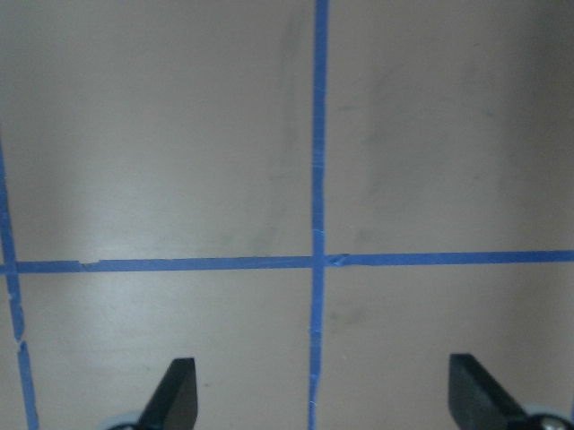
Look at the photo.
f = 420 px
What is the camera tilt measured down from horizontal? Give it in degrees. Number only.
78
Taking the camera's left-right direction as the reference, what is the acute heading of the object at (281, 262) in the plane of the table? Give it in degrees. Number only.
1
